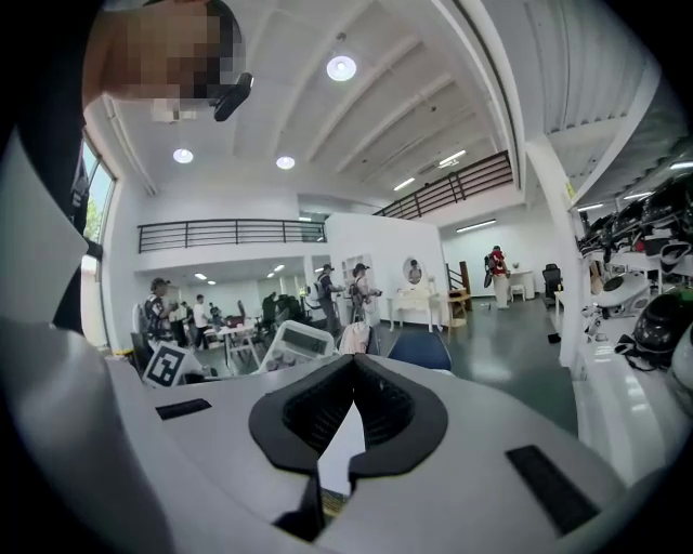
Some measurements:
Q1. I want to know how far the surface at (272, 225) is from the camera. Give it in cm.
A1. 472.5 cm from the camera.

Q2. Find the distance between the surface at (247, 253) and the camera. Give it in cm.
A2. I'd estimate 409.5 cm.

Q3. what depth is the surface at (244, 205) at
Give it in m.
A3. About 4.286 m.

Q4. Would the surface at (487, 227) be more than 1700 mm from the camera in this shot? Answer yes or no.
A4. yes

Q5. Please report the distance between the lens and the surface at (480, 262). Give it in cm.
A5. About 408.5 cm.

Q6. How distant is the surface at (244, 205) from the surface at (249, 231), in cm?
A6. 89.8 cm or so.

